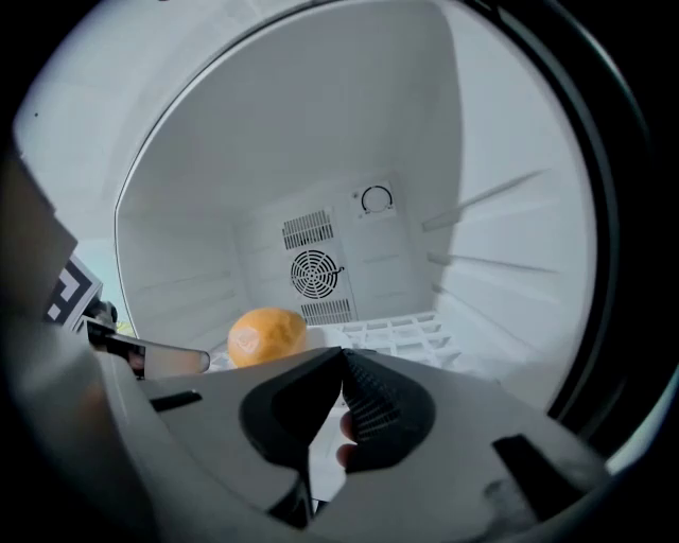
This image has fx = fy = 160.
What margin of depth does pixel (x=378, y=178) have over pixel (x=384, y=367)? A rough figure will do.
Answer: 0.14 metres.
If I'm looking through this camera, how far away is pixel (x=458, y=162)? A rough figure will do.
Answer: 0.08 metres.
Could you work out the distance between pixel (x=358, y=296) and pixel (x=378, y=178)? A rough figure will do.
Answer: 0.19 metres.
